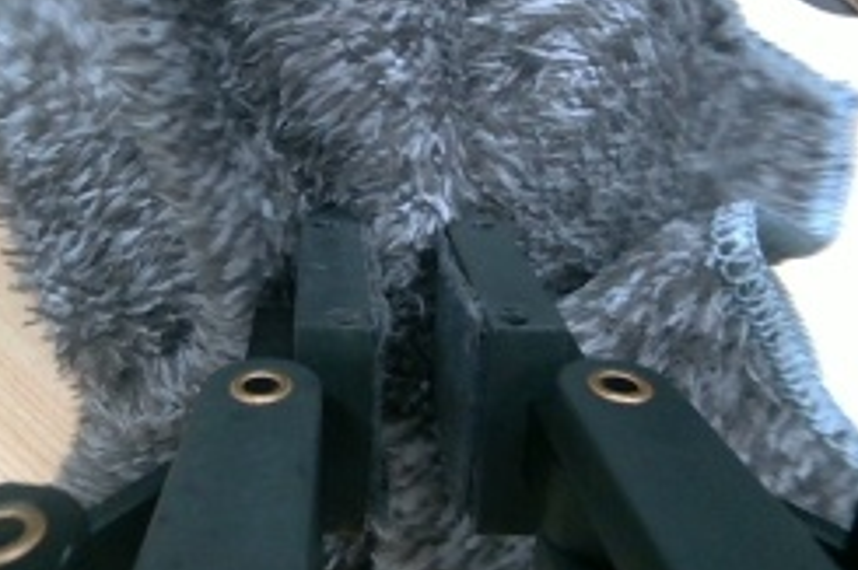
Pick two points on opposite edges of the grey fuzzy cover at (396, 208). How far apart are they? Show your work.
Actual size ≈ 13.5 cm
Edge pixels: (13, 244), (850, 166)
Size in the image = √((850 - 13)² + (244 - 166)²) = 841 px
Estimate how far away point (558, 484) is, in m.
0.072
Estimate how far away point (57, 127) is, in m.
0.103
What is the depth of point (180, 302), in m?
0.103
